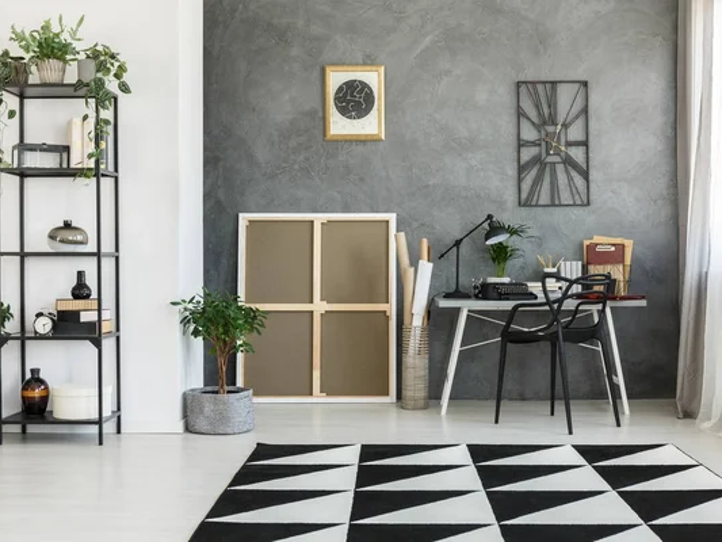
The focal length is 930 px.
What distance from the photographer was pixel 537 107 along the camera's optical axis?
20.3 feet

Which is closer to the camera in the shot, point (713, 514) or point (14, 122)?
point (713, 514)

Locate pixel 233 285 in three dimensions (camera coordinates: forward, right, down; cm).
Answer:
(627, -86, 10)

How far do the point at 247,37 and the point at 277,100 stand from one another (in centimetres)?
47

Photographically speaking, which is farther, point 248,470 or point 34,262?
point 34,262

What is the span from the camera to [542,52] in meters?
6.18

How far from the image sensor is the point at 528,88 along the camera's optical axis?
6.18m

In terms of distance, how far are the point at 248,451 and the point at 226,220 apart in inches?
80.6

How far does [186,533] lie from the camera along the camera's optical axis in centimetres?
327

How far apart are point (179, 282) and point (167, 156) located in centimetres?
70

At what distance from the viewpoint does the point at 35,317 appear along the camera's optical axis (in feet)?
16.3

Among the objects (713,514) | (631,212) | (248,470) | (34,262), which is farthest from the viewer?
(631,212)

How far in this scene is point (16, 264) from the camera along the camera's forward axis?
16.9 feet

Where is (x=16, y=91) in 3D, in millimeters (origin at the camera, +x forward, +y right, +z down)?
(4938, -1819, -949)

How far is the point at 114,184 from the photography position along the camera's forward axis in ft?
16.9

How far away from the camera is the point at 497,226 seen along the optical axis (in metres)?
5.82

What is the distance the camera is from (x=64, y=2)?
513cm

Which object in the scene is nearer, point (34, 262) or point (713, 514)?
point (713, 514)

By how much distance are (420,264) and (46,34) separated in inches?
99.1

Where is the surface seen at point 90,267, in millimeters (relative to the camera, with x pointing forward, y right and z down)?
(5181, -1504, -19)

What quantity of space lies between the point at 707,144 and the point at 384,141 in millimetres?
2044

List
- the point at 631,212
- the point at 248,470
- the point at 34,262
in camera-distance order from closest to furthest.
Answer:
the point at 248,470 < the point at 34,262 < the point at 631,212

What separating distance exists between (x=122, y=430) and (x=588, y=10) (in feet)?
13.1
